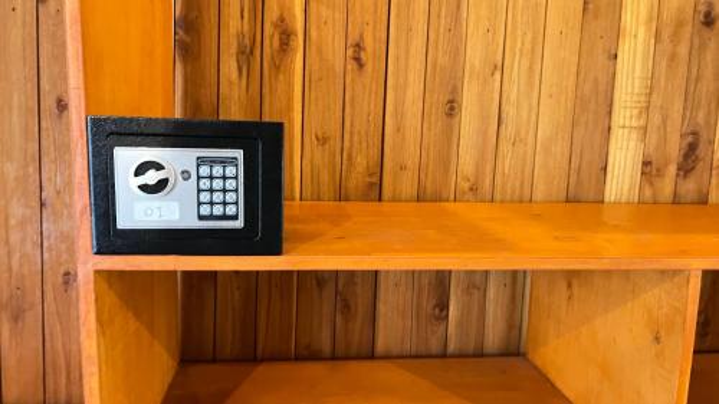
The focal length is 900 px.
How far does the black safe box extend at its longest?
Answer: Estimated 226 millimeters.
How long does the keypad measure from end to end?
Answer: About 74 millimeters.
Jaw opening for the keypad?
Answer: Roughly 48 millimeters.
